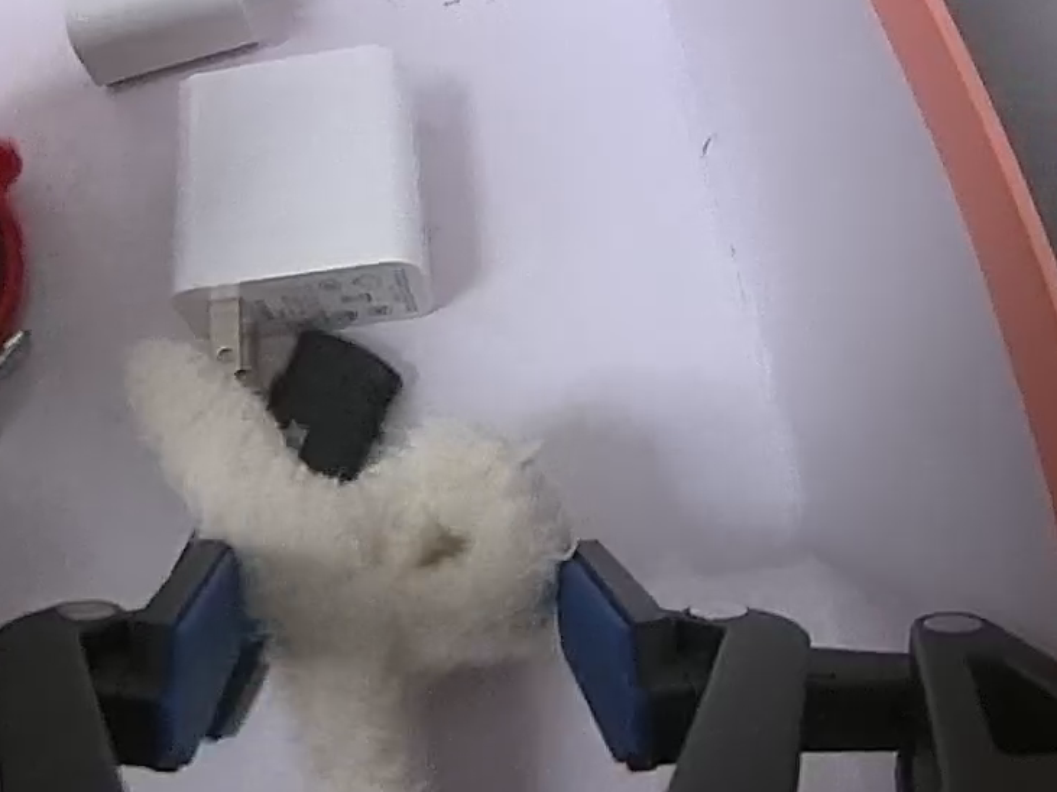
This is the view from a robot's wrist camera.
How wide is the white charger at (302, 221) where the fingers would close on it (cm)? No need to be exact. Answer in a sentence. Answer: From the image, the width of the white charger at (302, 221) is estimated at 5 cm.
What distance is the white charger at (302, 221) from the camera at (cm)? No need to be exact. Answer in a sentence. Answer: The estimated depth of the white charger at (302, 221) from the camera is 20 cm.
